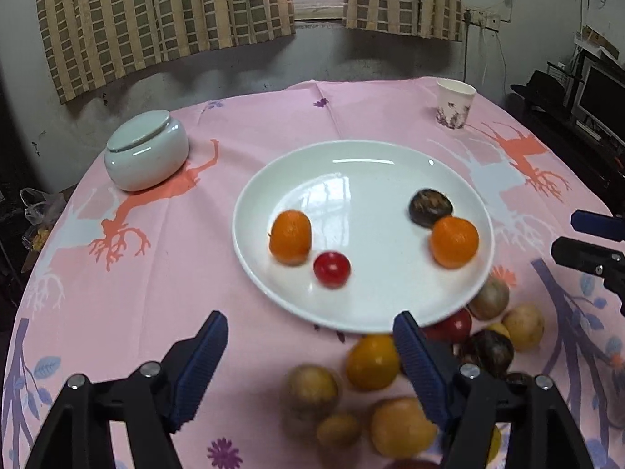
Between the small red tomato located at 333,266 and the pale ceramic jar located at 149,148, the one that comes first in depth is the small red tomato.
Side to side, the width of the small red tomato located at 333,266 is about 3.0 cm.
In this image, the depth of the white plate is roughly 31.5 cm.
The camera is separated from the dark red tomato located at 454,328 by 18.4 cm.
